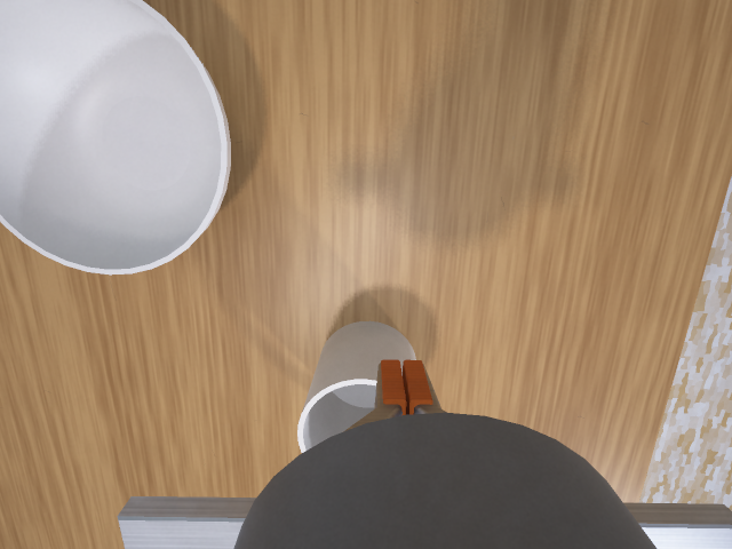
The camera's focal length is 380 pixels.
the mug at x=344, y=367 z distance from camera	20.9 cm
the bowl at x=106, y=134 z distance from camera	23.6 cm
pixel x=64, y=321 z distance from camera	27.8 cm
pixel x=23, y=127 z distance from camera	21.6 cm
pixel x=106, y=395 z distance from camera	29.4 cm
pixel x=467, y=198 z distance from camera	24.2 cm
